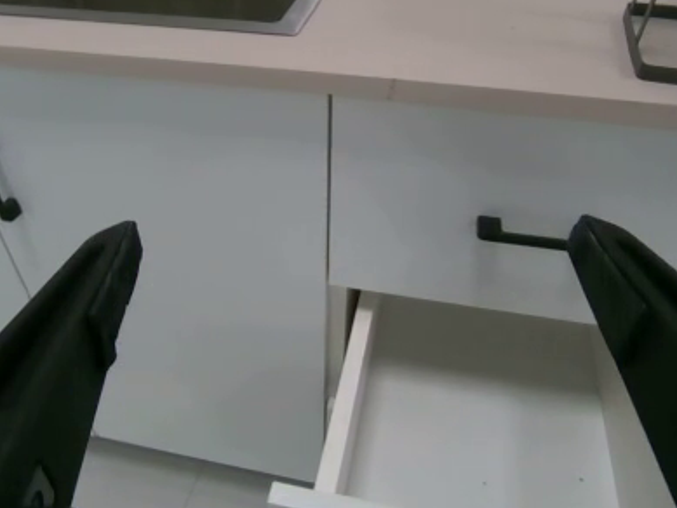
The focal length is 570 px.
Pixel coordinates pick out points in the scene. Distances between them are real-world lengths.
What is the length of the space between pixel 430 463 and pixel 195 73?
1.567ft

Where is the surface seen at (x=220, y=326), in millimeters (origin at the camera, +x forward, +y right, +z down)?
(673, -141, 86)

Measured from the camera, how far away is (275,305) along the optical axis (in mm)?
632

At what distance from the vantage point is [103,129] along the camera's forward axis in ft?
1.729

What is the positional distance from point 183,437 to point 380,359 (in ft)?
1.115

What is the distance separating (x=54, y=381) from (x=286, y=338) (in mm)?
587

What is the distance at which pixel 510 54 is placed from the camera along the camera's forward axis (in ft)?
1.565

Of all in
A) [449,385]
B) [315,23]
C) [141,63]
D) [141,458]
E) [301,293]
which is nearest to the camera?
[141,63]

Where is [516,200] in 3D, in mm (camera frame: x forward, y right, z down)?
(502, 152, -45)

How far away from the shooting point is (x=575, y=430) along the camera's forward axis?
68.1cm

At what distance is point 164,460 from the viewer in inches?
38.51

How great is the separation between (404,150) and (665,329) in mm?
401

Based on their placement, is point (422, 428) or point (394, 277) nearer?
point (394, 277)

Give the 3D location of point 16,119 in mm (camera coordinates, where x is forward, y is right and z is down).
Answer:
(540, -309, -129)

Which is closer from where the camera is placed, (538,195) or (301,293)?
(538,195)

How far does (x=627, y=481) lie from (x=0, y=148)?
73.3cm

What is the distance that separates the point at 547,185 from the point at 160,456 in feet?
2.654

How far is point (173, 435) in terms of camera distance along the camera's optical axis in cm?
85.4

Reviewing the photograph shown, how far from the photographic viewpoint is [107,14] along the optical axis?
0.533 meters

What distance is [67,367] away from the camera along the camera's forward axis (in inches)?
3.52

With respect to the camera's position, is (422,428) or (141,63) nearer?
(141,63)

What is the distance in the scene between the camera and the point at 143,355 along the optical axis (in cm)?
73.7

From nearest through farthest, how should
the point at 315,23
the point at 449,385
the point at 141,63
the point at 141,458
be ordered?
the point at 141,63, the point at 315,23, the point at 449,385, the point at 141,458
